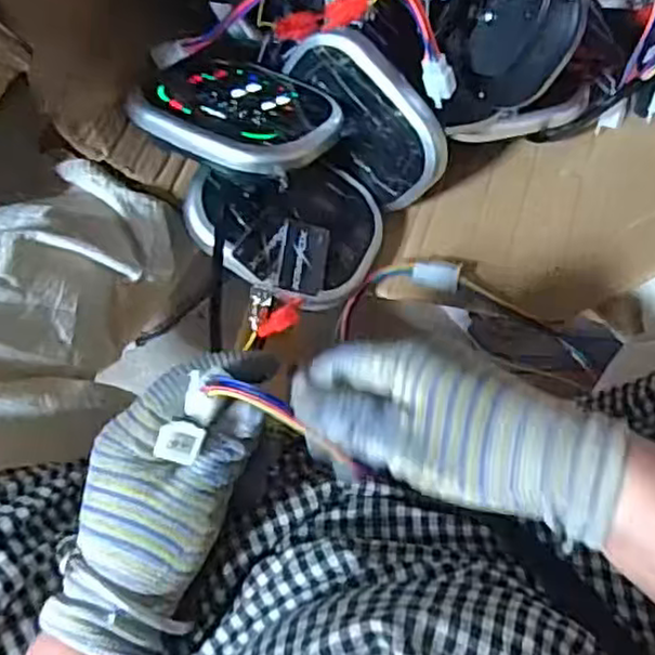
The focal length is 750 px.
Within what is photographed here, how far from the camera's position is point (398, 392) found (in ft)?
1.069

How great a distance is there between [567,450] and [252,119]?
31.8cm

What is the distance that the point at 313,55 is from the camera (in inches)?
21.45

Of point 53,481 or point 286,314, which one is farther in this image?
point 286,314

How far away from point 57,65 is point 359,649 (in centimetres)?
38.9

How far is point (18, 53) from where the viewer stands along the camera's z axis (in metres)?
0.426

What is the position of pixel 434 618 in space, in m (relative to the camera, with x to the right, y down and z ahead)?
(0.043, 0.110, 0.300)

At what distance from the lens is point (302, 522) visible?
402 millimetres

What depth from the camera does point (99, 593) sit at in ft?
1.140

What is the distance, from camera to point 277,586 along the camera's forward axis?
36.9 centimetres

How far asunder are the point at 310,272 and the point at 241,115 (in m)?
0.119

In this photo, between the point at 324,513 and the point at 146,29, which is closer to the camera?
the point at 324,513

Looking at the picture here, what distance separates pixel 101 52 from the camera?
1.621 feet

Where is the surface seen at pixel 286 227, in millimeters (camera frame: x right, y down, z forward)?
(-28, -73, 535)

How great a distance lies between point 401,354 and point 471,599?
104mm

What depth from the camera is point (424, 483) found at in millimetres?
314

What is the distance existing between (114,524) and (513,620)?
177mm

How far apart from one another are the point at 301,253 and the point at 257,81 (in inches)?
5.26

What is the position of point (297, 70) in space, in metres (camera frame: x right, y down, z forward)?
(-0.022, -0.197, 0.556)

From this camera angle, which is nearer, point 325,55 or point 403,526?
point 403,526

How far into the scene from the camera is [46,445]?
43.3cm
